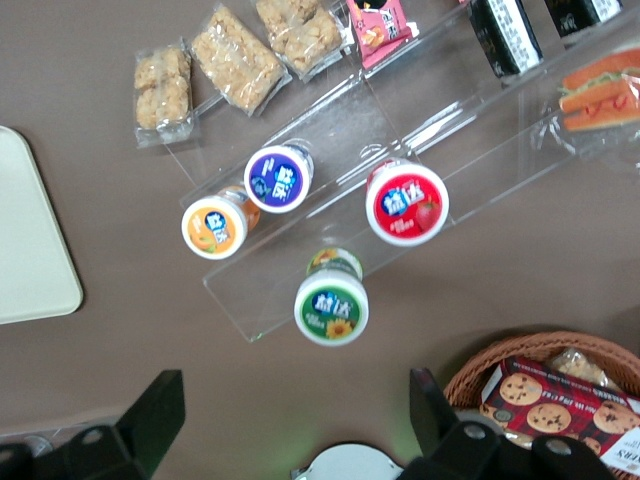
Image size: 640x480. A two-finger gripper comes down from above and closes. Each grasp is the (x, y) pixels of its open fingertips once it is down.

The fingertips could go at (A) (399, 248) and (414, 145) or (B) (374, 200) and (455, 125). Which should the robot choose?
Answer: A

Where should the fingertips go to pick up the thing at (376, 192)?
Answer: [[362, 232], [441, 163]]

